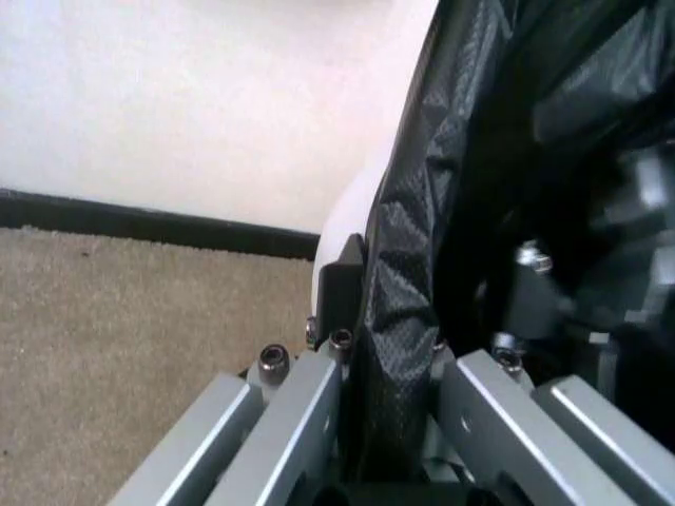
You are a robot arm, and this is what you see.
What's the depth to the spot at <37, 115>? 41.0 cm
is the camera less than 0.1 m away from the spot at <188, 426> yes
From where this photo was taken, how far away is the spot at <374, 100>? 50.5 cm
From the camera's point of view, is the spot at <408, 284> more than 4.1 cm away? yes
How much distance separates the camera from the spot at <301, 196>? 58.8 cm
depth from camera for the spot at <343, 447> 9.2 cm
